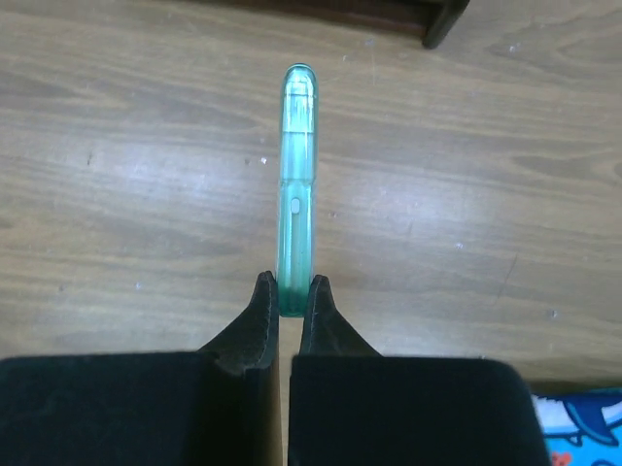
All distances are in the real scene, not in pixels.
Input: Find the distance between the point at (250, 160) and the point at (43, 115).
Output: 12.3 cm.
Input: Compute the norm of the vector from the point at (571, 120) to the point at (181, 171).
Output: 22.3 cm.
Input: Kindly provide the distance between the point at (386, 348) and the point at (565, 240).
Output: 11.9 cm.
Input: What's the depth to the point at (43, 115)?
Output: 21.7 cm.
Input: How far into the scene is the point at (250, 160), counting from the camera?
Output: 21.6 cm.
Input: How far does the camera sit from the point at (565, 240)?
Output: 21.5 cm.
